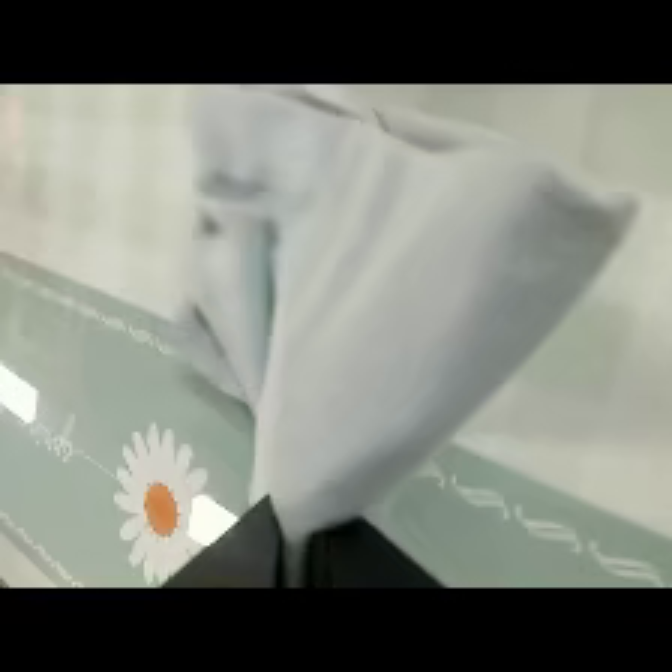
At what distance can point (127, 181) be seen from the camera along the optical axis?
510 millimetres

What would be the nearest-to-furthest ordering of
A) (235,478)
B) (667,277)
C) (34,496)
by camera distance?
(667,277)
(235,478)
(34,496)

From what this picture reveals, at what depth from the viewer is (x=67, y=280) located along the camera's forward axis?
1.930 feet

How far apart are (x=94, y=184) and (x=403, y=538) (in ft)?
1.21

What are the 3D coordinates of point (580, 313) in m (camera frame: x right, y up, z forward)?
(0.118, 0.025, 0.282)

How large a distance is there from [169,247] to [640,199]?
1.012ft

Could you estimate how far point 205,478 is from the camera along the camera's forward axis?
46.9cm

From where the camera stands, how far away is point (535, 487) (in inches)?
11.84

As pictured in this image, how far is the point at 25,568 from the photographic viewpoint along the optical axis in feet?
2.24

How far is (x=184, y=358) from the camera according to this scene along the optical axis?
0.48 meters

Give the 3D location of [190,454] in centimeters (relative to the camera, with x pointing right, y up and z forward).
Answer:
(-7.1, -5.7, 48.0)

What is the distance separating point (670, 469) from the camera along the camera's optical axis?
26.2cm

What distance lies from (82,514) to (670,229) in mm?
500

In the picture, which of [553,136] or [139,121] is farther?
[139,121]

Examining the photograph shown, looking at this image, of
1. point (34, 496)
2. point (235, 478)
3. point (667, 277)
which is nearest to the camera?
point (667, 277)

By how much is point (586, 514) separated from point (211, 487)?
0.25 meters

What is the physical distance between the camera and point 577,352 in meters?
0.28

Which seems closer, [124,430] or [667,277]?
[667,277]

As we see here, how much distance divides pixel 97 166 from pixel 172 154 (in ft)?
0.34

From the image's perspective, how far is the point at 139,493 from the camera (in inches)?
20.84

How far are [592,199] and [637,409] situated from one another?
8.5cm

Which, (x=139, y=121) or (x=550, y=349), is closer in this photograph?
(x=550, y=349)

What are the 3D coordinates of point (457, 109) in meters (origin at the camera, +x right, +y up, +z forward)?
(0.074, 0.118, 0.308)
